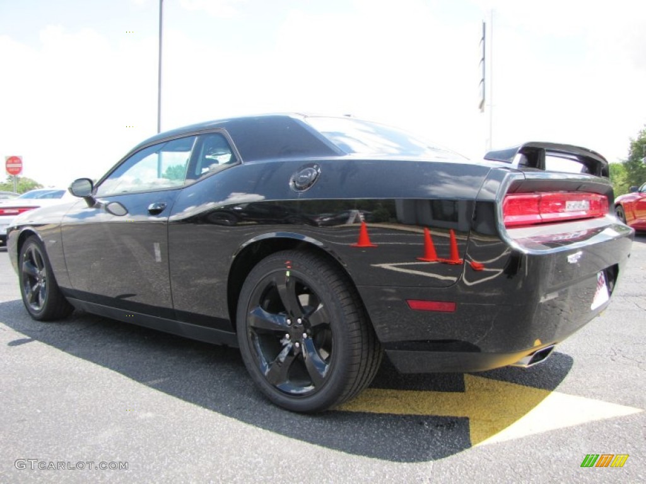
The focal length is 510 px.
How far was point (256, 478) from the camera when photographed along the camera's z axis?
1847mm

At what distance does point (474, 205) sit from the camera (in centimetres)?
185

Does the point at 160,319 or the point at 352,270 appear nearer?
the point at 352,270

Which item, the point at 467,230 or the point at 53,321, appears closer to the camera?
the point at 467,230

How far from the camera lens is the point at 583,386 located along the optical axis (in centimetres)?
260

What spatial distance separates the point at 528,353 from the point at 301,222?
1.07m

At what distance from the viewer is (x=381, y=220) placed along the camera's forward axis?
2.01 metres

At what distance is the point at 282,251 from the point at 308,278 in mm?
215

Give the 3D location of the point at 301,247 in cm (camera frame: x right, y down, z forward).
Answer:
(-10, 2, 232)

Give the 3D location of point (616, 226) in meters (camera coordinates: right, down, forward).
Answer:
(1.53, -0.08, 2.65)

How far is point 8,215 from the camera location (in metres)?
10.6

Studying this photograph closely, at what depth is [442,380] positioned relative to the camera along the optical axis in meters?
2.72

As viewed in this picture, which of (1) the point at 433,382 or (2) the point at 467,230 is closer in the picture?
(2) the point at 467,230

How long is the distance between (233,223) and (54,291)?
7.66 feet

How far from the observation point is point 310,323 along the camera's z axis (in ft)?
7.41

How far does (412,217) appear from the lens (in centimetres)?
195

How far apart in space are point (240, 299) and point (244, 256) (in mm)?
212

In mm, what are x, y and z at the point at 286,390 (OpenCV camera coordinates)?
(-173, 695, 2379)

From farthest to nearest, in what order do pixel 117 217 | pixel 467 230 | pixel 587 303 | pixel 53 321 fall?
pixel 53 321 > pixel 117 217 > pixel 587 303 > pixel 467 230

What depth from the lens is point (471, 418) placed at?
2.28 metres

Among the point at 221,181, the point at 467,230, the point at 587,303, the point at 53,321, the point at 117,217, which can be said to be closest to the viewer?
the point at 467,230

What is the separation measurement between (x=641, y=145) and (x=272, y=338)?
56.1 metres

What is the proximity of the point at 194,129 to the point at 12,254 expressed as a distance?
2607mm
